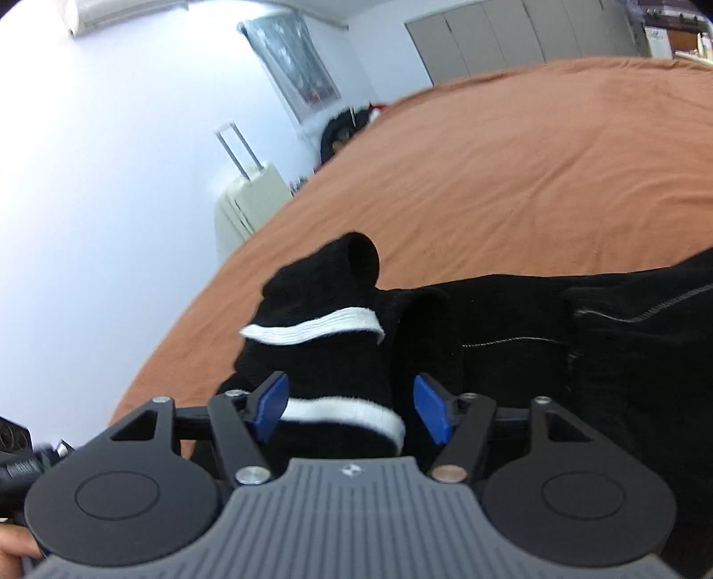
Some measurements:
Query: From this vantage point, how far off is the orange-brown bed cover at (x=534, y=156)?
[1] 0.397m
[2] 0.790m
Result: 1
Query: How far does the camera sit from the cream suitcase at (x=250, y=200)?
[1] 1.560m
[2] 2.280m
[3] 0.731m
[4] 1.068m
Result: 1
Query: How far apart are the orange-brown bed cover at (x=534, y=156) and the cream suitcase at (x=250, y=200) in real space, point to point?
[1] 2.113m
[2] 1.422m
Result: 2
